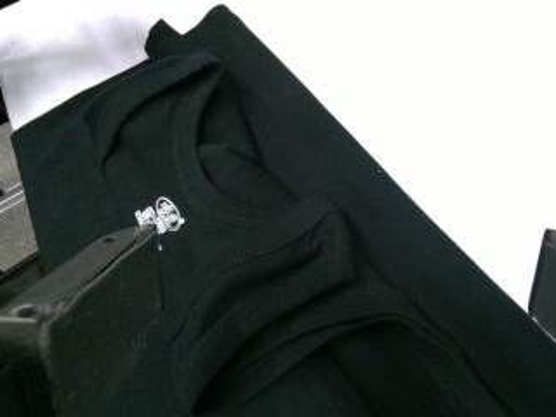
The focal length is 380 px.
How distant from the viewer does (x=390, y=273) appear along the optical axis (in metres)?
0.184

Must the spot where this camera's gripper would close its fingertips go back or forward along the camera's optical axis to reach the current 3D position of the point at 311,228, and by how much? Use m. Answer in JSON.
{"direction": "forward", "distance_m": 0.068}

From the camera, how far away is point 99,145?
247 mm

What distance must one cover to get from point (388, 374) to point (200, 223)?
11.7cm

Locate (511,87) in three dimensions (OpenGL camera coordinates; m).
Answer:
(0.149, 0.077, -0.229)

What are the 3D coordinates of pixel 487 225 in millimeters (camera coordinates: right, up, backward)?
(111, -9, -191)

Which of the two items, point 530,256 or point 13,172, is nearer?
point 530,256

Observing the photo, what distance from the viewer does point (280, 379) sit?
175mm

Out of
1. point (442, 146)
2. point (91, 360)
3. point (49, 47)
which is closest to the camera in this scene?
point (91, 360)

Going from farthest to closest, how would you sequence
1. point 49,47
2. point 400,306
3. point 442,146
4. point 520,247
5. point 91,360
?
point 49,47
point 442,146
point 520,247
point 400,306
point 91,360

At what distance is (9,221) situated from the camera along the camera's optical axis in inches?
46.80

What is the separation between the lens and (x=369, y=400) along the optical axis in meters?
0.160

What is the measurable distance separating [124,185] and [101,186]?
4.4 centimetres

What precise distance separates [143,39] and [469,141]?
11.55 inches

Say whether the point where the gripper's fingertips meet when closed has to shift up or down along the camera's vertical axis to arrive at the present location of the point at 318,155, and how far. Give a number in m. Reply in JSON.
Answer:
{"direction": "up", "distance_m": 0.039}

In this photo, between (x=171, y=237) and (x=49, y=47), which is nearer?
(x=171, y=237)

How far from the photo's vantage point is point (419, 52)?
0.866ft

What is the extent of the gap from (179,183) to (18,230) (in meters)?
1.186

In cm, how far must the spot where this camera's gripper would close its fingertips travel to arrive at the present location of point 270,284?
7.0

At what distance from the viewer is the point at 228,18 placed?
324 millimetres

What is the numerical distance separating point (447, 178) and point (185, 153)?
0.498 ft

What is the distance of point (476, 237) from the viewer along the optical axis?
0.189 meters

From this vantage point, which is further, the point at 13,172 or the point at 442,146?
the point at 13,172

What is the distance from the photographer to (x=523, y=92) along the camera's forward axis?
225 millimetres

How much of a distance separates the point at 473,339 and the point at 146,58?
1.062 feet

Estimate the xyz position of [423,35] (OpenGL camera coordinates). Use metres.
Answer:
(0.108, 0.129, -0.272)

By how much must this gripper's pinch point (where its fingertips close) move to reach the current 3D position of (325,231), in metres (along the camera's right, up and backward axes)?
(0.005, -0.005, -0.067)
